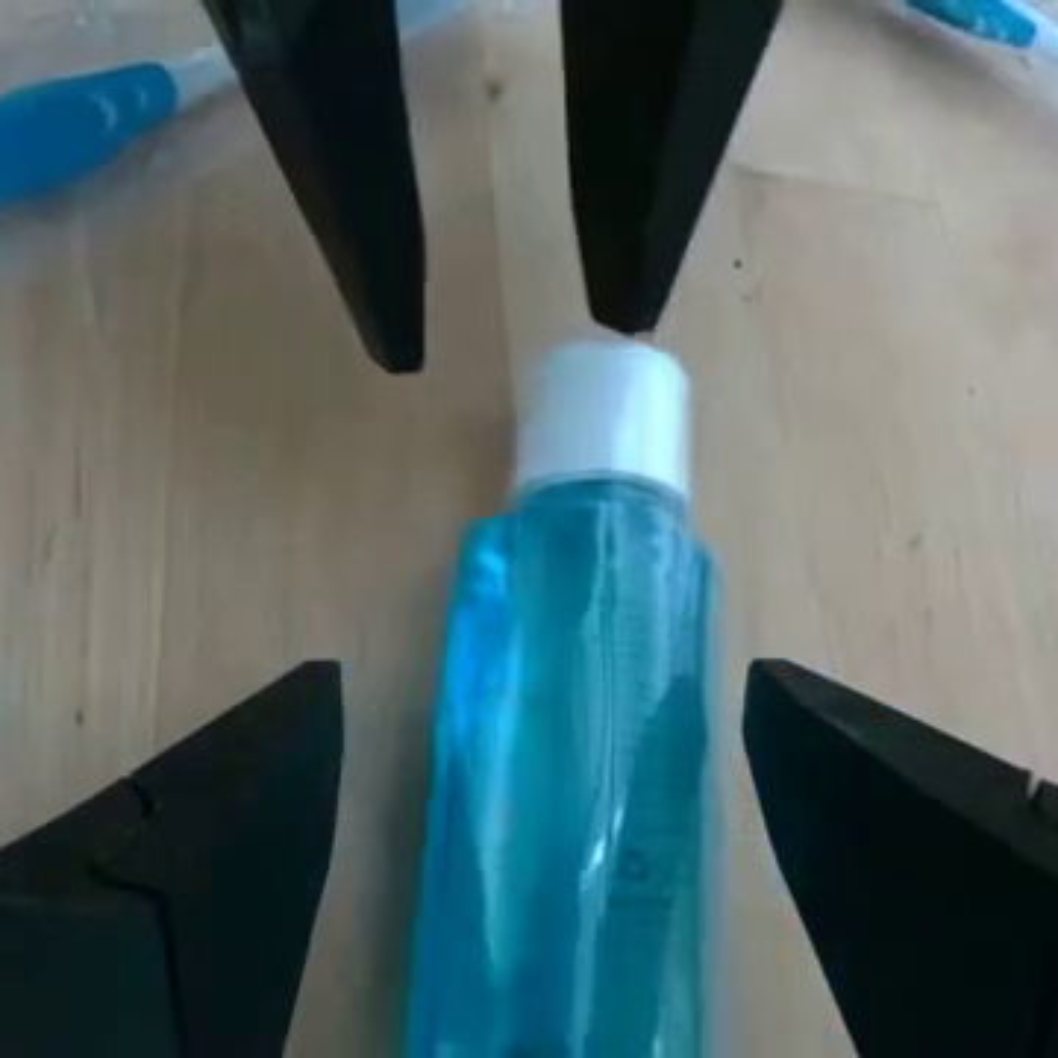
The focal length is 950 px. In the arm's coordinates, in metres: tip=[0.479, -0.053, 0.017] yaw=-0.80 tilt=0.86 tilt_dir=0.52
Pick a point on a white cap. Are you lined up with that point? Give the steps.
White cap: pixel (606, 392)
Spot straight below the gripper: (543, 694)
Gap right in the image ≈ 0.005 m
Gap up in the image ≈ 0.035 m
Image right, in the arm's axes = (cos(yaw), sin(yaw)) = (cos(-0.80), sin(-0.80)) = (0.697, -0.717)
Image up, in the arm's axes = (-sin(yaw), cos(yaw)) = (0.717, 0.697)
Move = gap right × image right + gap up × image up = 0.005 × (0.697, -0.717) + 0.035 × (0.717, 0.697) = (0.029, 0.021) m
Goal = tip + move = (0.479, -0.053) + (0.029, 0.021) = (0.508, -0.032) m
Length of the move = √(0.029² + 0.021²) = 0.036 m
Lined up (within 0.02 m)? 0.036 ≥ 0.02, so no
